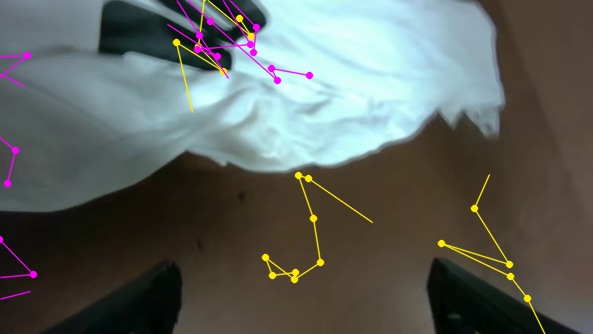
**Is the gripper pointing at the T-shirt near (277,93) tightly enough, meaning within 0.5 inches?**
No.

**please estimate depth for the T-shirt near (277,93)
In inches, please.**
8.8

